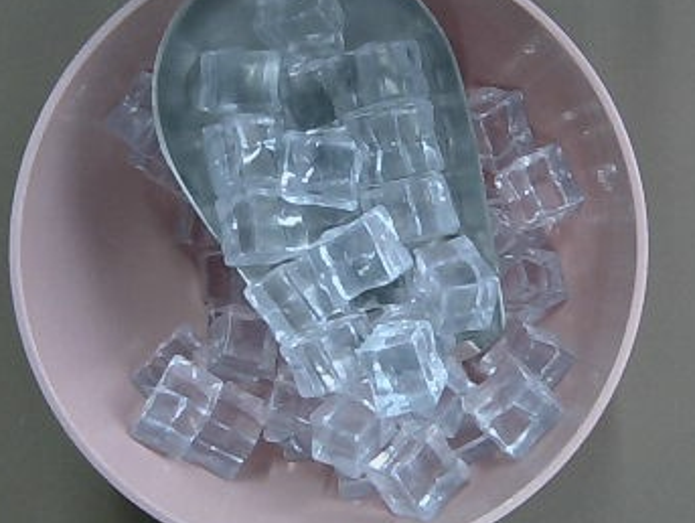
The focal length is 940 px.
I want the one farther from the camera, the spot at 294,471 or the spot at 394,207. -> spot at 294,471
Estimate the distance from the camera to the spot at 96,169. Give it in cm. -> 33.1
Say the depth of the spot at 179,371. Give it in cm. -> 32.6
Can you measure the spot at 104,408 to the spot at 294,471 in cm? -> 7.4
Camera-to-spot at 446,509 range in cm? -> 30.0
